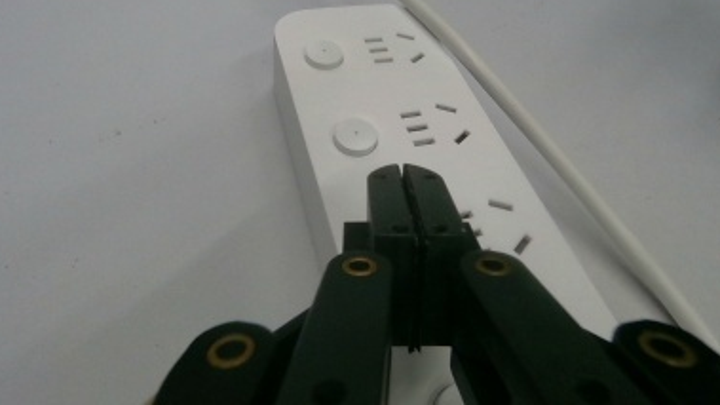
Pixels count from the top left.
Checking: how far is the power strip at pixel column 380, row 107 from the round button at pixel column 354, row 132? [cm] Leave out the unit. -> 1.7
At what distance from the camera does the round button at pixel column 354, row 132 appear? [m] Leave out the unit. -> 0.135
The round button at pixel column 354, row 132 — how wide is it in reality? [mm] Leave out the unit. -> 14
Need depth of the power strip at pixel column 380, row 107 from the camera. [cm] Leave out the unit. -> 14.6
